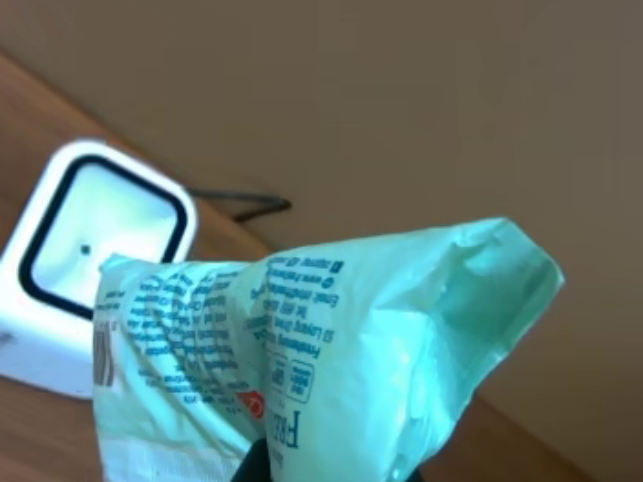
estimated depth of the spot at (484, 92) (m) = 0.348
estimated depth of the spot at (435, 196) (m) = 0.423
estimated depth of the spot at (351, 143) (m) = 0.404
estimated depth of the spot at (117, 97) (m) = 0.422
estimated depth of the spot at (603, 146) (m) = 0.357
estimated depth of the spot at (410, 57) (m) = 0.342
